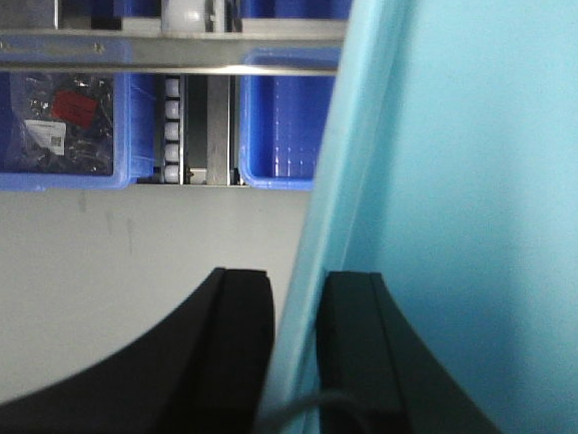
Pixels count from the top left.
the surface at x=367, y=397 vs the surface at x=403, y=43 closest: the surface at x=367, y=397
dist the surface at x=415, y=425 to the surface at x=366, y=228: 0.088 m
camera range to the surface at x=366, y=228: 0.152 m
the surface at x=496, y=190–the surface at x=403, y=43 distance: 0.054 m
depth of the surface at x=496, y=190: 0.151 m
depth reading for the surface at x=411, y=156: 0.153 m
